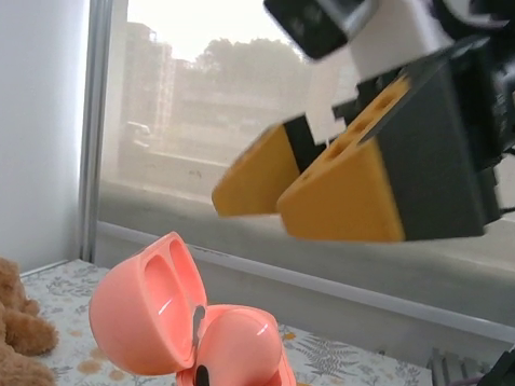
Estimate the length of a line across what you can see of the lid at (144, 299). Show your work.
True size ≈ 2.0 cm
Opposite edges: (125, 261), (180, 370)
Apparent size = sqrt((180 - 125)^2 + (370 - 261)^2) = 122 px
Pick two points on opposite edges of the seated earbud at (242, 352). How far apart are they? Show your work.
True size ≈ 1.5 cm
Opposite edges: (198, 348), (280, 356)
Apparent size = sqrt((280 - 198)^2 + (356 - 348)^2) = 82 px
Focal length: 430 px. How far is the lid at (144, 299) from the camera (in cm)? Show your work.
Depth = focal length * true size / apparent size = 430 * 2.0 / 122 = 7.0 cm
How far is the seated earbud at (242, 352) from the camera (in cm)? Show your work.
Depth = focal length * true size / apparent size = 430 * 1.5 / 82 = 7.9 cm
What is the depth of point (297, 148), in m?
0.252
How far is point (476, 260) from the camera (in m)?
0.720
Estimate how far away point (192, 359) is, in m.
0.073
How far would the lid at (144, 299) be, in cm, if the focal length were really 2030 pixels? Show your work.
Depth = focal length * true size / apparent size = 2030 * 2.0 / 122 = 33.3 cm
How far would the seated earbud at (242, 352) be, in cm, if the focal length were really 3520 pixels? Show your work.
Depth = focal length * true size / apparent size = 3520 * 1.5 / 82 = 64.4 cm
